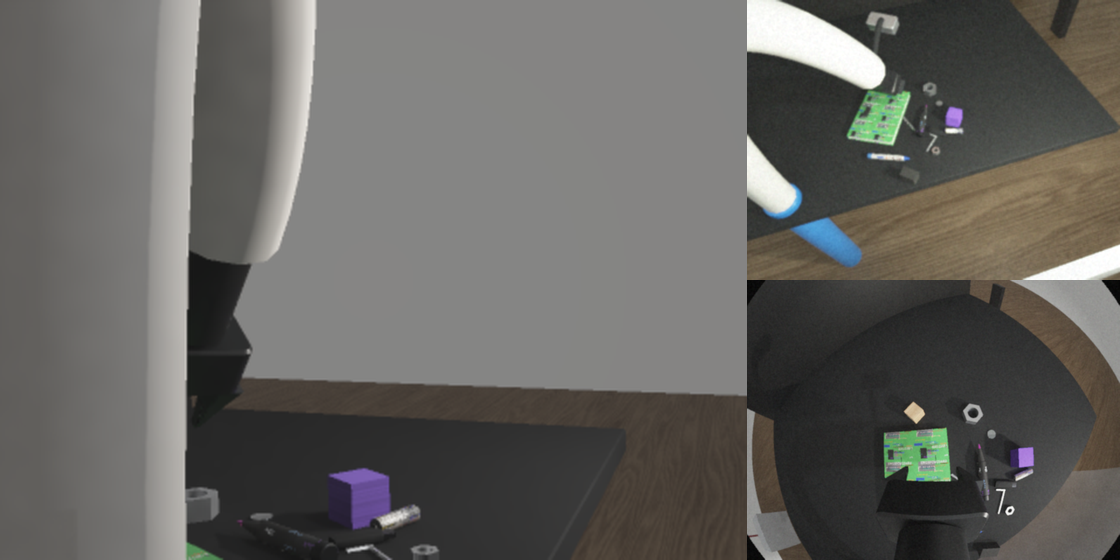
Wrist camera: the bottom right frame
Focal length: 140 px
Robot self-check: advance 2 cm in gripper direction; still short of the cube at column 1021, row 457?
Yes.
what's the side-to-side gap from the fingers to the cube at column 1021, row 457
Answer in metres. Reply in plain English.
The left/right displacement of the cube at column 1021, row 457 relative to the tool tip is 0.180 m to the right.
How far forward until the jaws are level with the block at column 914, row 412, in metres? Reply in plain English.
For the fingertips to be even with the block at column 914, row 412, the arm must advance 0.130 m.
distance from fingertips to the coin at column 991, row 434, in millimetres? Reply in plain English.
The gap from the gripper tips to the coin at column 991, row 434 is around 175 mm.
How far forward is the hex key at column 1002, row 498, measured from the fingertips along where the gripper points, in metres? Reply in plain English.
The hex key at column 1002, row 498 lies ahead of the gripper tips, along the gripper axis, by 0.029 m.
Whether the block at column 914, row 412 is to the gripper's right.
No.
